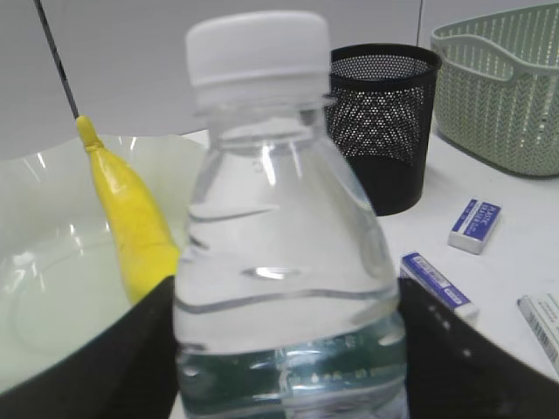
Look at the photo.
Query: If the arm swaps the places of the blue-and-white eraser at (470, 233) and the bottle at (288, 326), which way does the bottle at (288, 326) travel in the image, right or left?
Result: right
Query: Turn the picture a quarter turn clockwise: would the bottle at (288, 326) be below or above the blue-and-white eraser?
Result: above
